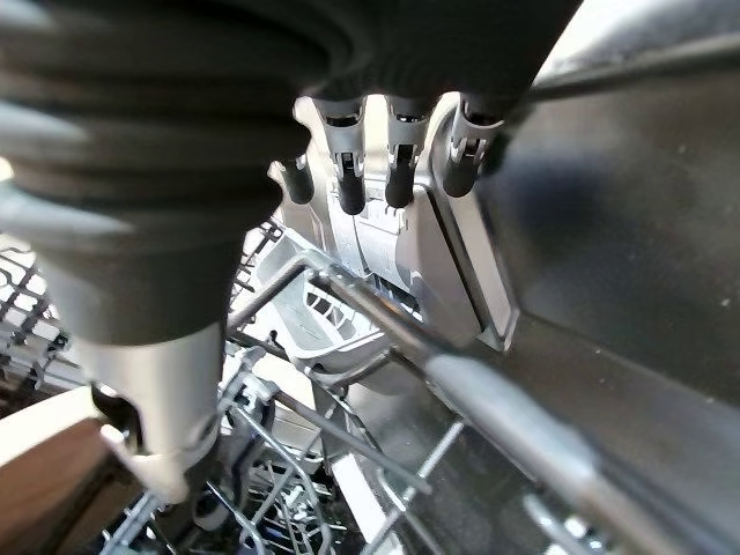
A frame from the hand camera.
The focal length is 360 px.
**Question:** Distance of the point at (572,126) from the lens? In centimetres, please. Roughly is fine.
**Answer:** Looks like 16 centimetres.

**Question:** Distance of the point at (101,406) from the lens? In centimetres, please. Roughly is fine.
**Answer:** About 17 centimetres.

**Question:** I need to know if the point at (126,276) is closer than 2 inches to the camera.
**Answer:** no

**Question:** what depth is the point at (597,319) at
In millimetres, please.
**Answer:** The depth is 192 millimetres.

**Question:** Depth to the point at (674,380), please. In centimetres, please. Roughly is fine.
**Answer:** Looks like 17 centimetres.

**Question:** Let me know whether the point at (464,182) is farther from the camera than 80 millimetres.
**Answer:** yes

